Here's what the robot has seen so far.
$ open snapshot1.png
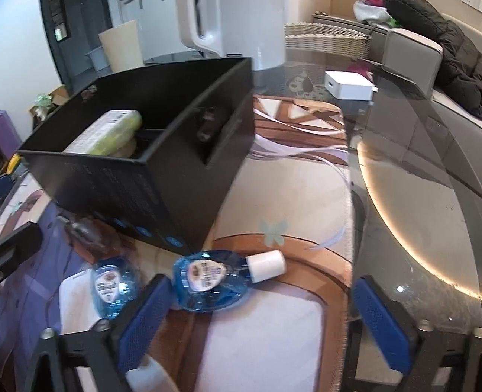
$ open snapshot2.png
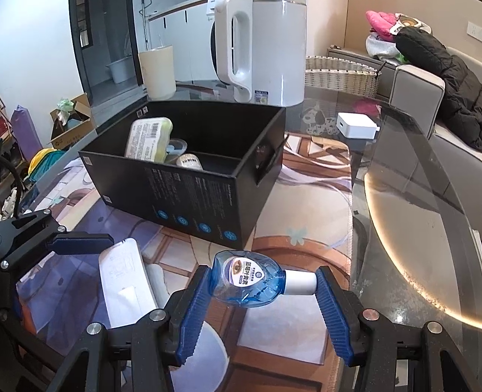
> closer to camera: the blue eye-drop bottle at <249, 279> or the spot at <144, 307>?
blue eye-drop bottle at <249, 279>
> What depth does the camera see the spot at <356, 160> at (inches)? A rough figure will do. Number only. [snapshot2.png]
11
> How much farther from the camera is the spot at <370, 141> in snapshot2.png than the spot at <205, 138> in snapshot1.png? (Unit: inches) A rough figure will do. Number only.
8
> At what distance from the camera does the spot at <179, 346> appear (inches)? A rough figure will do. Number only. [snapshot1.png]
4
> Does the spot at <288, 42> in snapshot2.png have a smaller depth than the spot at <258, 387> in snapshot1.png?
no
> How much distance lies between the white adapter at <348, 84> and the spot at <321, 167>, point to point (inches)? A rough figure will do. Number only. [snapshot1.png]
6
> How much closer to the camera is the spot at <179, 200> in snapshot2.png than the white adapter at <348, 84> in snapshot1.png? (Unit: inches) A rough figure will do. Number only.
3
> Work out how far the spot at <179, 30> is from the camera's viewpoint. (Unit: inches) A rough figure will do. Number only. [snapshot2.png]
63
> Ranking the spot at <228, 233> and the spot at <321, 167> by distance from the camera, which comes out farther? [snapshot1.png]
spot at <321, 167>
